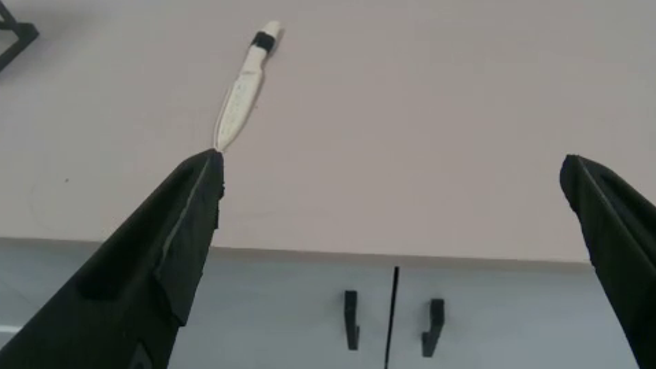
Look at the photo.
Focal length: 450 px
Depth-wise, which is further back, the surface at (x=353, y=158) or the surface at (x=575, y=65)?
surface at (x=575, y=65)
Give the depth of the surface at (x=364, y=224) relative to the camera. (Unit: centimetres)
35
closer to camera: the surface at (x=77, y=237) or the surface at (x=360, y=139)?
surface at (x=77, y=237)
How far back from the lens is the surface at (x=11, y=102)? (Unit: centimetres)
46
